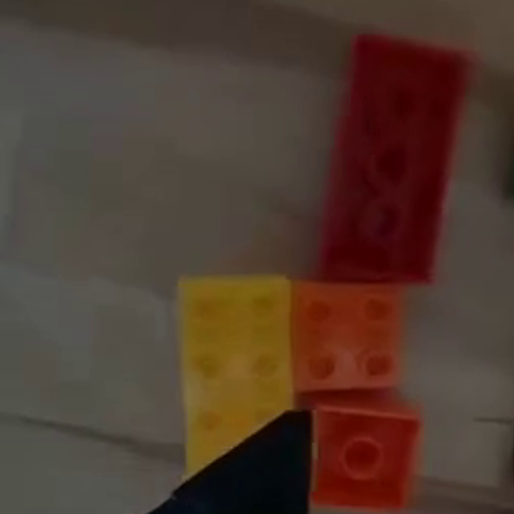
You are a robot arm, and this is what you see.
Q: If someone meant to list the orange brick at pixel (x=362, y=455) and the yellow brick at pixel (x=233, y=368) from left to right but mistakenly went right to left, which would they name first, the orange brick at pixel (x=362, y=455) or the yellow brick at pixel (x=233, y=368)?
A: the orange brick
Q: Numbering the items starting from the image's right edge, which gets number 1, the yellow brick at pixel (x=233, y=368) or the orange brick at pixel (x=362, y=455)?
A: the orange brick
